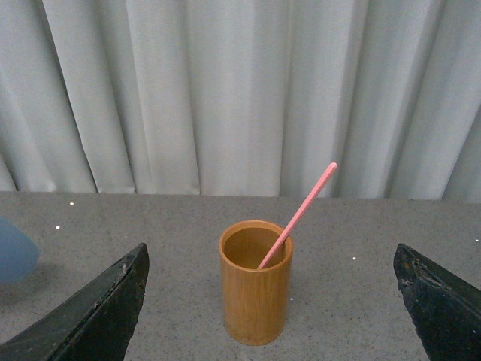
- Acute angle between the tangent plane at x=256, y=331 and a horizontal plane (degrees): 90 deg
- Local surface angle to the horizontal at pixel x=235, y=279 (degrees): 89 deg
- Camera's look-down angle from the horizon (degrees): 31 deg
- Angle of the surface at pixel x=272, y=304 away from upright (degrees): 1 deg
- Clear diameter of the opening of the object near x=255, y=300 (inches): 3 inches
